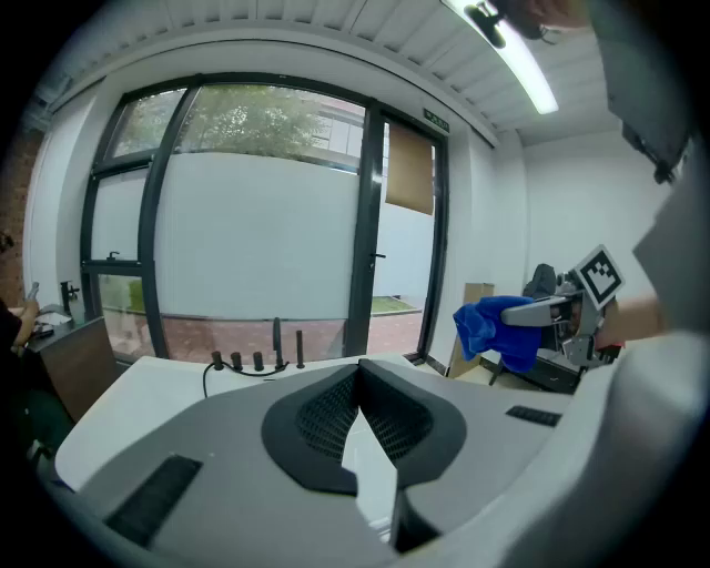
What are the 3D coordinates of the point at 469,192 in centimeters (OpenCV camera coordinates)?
(105.6, -83.6, 127.5)

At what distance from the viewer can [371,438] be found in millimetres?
587

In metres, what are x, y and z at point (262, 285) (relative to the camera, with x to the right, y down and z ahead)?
(-0.616, 0.022, 1.026)

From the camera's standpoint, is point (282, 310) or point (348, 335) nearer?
point (282, 310)

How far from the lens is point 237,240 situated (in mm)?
920

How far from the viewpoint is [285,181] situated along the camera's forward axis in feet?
3.190

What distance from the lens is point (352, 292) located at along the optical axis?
50.41 inches

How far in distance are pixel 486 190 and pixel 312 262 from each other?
1.819 m

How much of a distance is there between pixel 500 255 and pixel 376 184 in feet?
4.955

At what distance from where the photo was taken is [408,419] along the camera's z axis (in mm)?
63

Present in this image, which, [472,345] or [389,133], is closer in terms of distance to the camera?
[472,345]

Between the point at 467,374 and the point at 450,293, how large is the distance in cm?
95.0

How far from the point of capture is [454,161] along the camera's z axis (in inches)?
53.31

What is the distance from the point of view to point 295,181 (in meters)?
0.997

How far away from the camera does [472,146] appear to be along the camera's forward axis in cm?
119.2

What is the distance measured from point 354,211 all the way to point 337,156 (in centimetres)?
43.9

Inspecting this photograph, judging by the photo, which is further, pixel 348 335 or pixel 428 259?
pixel 428 259
